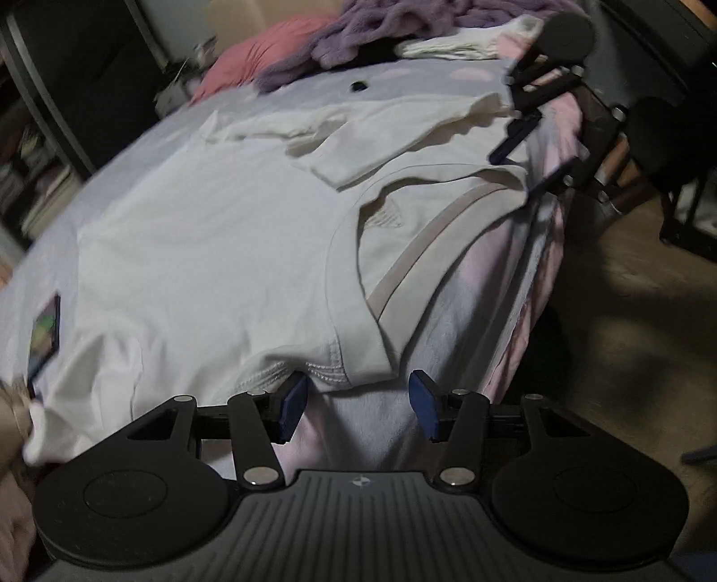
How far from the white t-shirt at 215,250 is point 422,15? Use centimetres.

62.7 cm

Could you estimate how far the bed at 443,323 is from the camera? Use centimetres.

17.6 cm

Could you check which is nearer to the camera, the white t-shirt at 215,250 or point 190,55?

the white t-shirt at 215,250

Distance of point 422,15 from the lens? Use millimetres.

484 mm

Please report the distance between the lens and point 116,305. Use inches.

10.9 in

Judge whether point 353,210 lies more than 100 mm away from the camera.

yes

